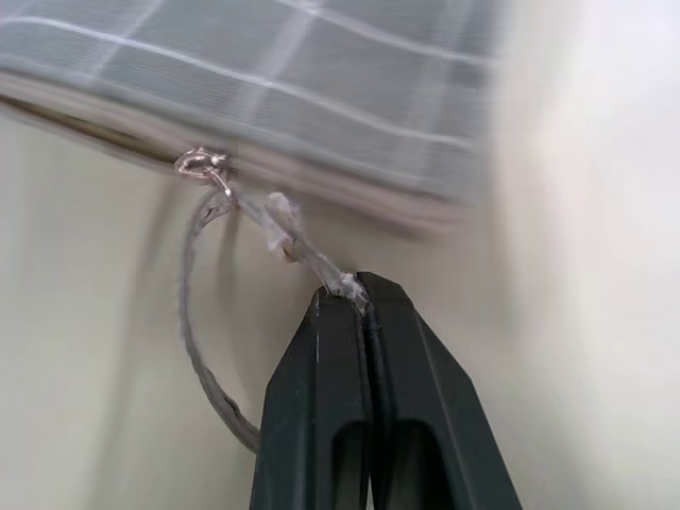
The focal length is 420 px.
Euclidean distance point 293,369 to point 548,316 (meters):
0.064
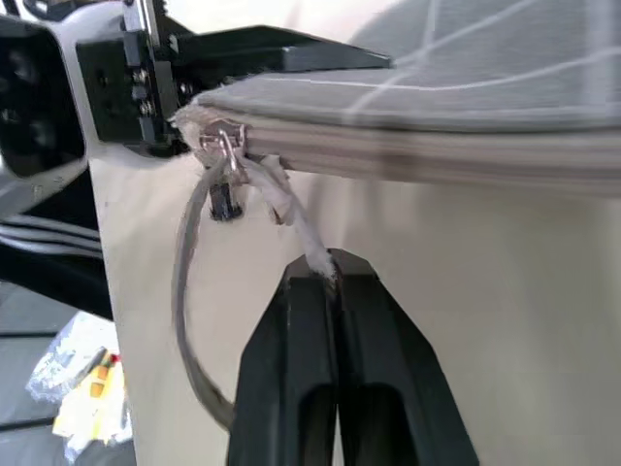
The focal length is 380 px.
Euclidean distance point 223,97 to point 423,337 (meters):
0.069
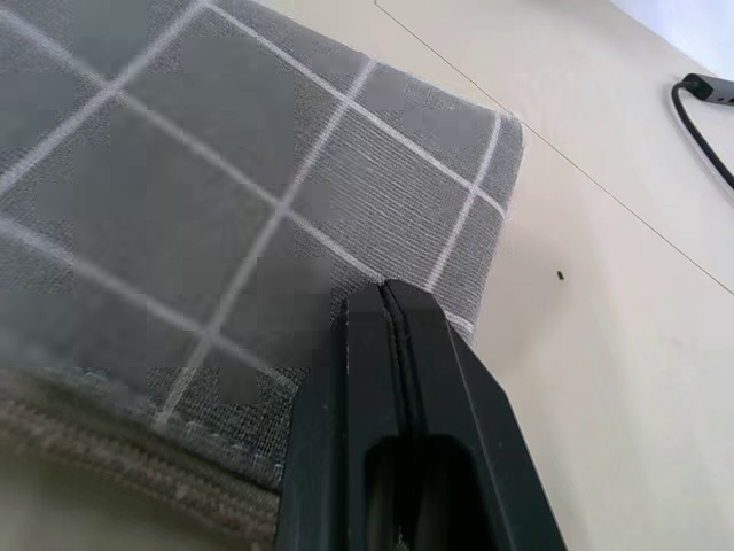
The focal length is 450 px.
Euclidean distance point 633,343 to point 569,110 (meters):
0.172
